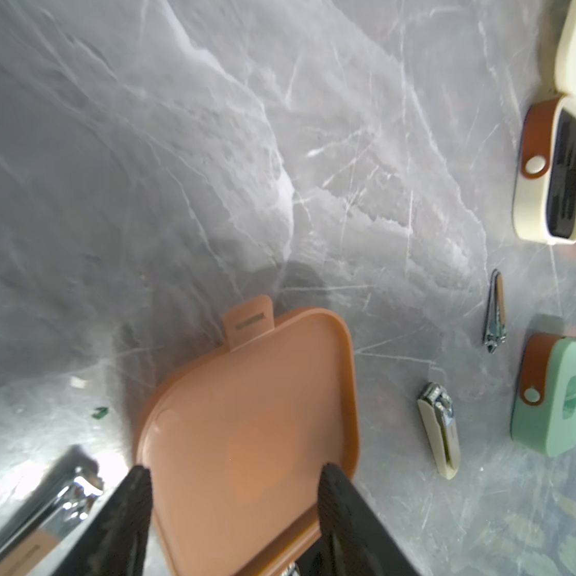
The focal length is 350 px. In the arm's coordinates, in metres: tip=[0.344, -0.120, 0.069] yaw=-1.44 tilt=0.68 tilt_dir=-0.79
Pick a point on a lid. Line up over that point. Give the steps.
Lid: at (252, 416)
Going straight down, the gripper lands at: (175, 415)
Gap right in the picture ~ 0.035 m
Gap up in the picture ~ -0.009 m
Picture right, in the arm's axes = (cos(yaw), sin(yaw)) = (cos(-1.44), sin(-1.44)) = (0.130, -0.991)
Picture up, in the arm's axes = (-sin(yaw), cos(yaw)) = (0.991, 0.130)
Move = gap right * picture right + gap up * picture up = 0.035 * (0.130, -0.991) + (-0.009) * (0.991, 0.130) = (-0.004, -0.036) m
New position = tip + move = (0.344, -0.120) + (-0.004, -0.036) = (0.340, -0.156) m
Distance to move = sqrt((-0.004)**2 + (-0.036)**2) = 0.036 m
Lined up already (within 0.02 m)? 0.036 >= 0.02, so no
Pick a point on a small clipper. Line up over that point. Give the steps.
Small clipper: at (496, 291)
Going straight down, the gripper lands at: (175, 415)
Gap right in the picture ~ 0.274 m
Gap up in the picture ~ 0.031 m
Picture right, in the arm's axes = (cos(yaw), sin(yaw)) = (cos(-1.44), sin(-1.44)) = (0.130, -0.991)
Picture up, in the arm's axes = (-sin(yaw), cos(yaw)) = (0.991, 0.130)
Move = gap right * picture right + gap up * picture up = 0.274 * (0.130, -0.991) + 0.031 * (0.991, 0.130) = (0.066, -0.268) m
New position = tip + move = (0.344, -0.120) + (0.066, -0.268) = (0.410, -0.388) m
Distance to move = sqrt(0.066**2 + (-0.268)**2) = 0.276 m
Lined up already (within 0.02 m)? 0.276 >= 0.02, so no
